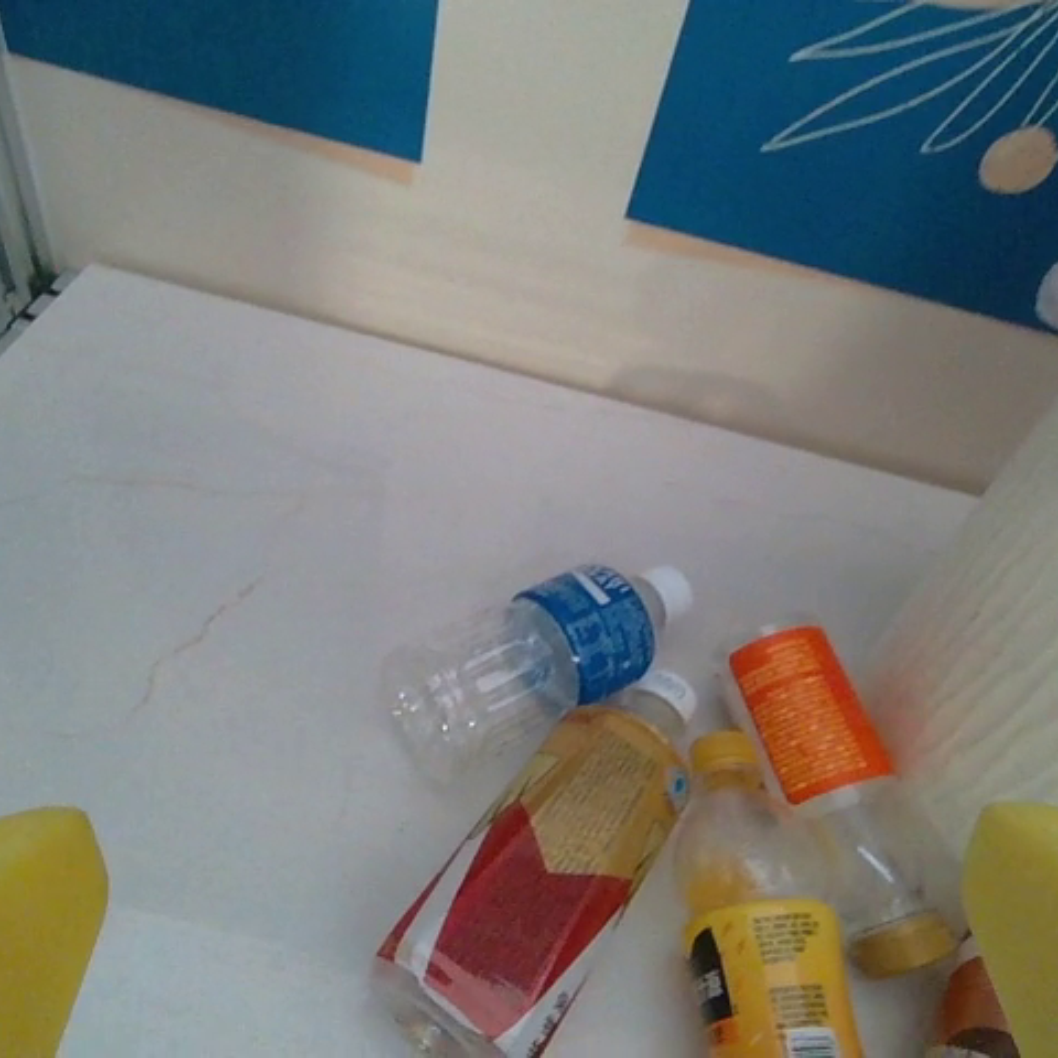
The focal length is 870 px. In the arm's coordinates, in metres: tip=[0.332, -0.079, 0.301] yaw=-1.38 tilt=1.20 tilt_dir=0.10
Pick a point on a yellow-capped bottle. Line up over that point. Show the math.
Yellow-capped bottle: pixel (750, 959)
Going straight down, the gripper lands: below the image
Error right in the image ≈ 0.133 m
Error up in the image ≈ 0.060 m
Image right, in the arm's axes = (cos(yaw), sin(yaw)) = (cos(-1.38), sin(-1.38)) = (0.190, -0.982)
Image up, in the arm's axes = (-sin(yaw), cos(yaw)) = (0.982, 0.190)
Move = error right × image right + error up × image up = 0.133 × (0.190, -0.982) + 0.060 × (0.982, 0.190) = (0.084, -0.119) m
Target = tip + move = (0.332, -0.079) + (0.084, -0.119) = (0.416, -0.198) m
Length of the move = √(0.084² + (-0.119)²) = 0.146 m
Lined up before moving (within 0.02 m)? 0.146 ≥ 0.02, so no
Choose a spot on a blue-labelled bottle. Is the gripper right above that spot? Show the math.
Blue-labelled bottle: pixel (530, 664)
Going straight down, the gripper lands: below the image
Error right in the image ≈ 0.049 m
Error up in the image ≈ 0.174 m
Image right, in the arm's axes = (cos(yaw), sin(yaw)) = (cos(-1.38), sin(-1.38)) = (0.190, -0.982)
Image up, in the arm's axes = (-sin(yaw), cos(yaw)) = (0.982, 0.190)
Move = error right × image right + error up × image up = 0.049 × (0.190, -0.982) + 0.174 × (0.982, 0.190) = (0.180, -0.015) m
Target = tip + move = (0.332, -0.079) + (0.180, -0.015) = (0.512, -0.094) m
Length of the move = √(0.180² + (-0.015)²) = 0.181 m
Lined up (within 0.02 m)? 0.181 ≥ 0.02, so no
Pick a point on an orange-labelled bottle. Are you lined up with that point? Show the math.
Orange-labelled bottle: pixel (810, 715)
Going straight down, the gripper lands: below the image
Error right in the image ≈ 0.177 m
Error up in the image ≈ 0.163 m
Image right, in the arm's axes = (cos(yaw), sin(yaw)) = (cos(-1.38), sin(-1.38)) = (0.190, -0.982)
Image up, in the arm's axes = (-sin(yaw), cos(yaw)) = (0.982, 0.190)
Move = error right × image right + error up × image up = 0.177 × (0.190, -0.982) + 0.163 × (0.982, 0.190) = (0.194, -0.143) m
Target = tip + move = (0.332, -0.079) + (0.194, -0.143) = (0.526, -0.222) m
Length of the move = √(0.194² + (-0.143)²) = 0.241 m
Lined up (within 0.02 m)? 0.241 ≥ 0.02, so no
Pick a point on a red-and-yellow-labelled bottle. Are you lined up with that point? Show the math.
Red-and-yellow-labelled bottle: pixel (541, 871)
Going straight down, the gripper lands: below the image
Error right in the image ≈ 0.052 m
Error up in the image ≈ 0.084 m
Image right, in the arm's axes = (cos(yaw), sin(yaw)) = (cos(-1.38), sin(-1.38)) = (0.190, -0.982)
Image up, in the arm's axes = (-sin(yaw), cos(yaw)) = (0.982, 0.190)
Move = error right × image right + error up × image up = 0.052 × (0.190, -0.982) + 0.084 × (0.982, 0.190) = (0.092, -0.035) m
Target = tip + move = (0.332, -0.079) + (0.092, -0.035) = (0.424, -0.114) m
Length of the move = √(0.092² + (-0.035)²) = 0.098 m
Lined up (within 0.02 m)? 0.098 ≥ 0.02, so no
